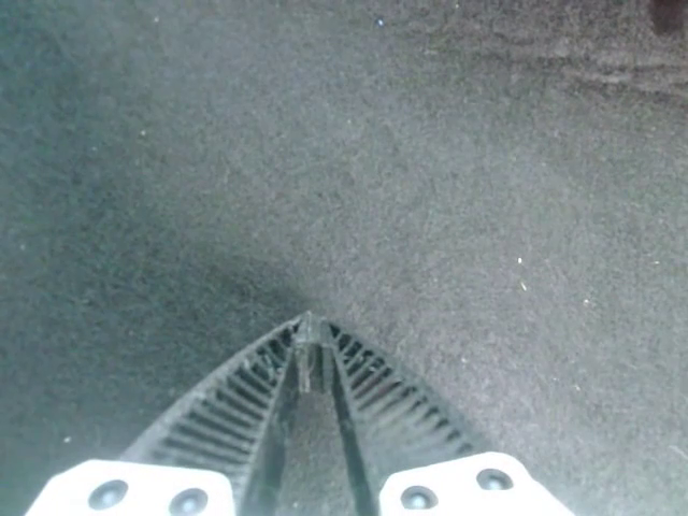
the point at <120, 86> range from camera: 14.6 centimeters
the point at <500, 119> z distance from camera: 16.0 centimeters
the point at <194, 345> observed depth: 13.6 centimeters
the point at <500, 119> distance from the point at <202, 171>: 9.7 centimeters
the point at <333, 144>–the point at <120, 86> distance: 6.6 centimeters
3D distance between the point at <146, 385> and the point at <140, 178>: 5.9 centimeters
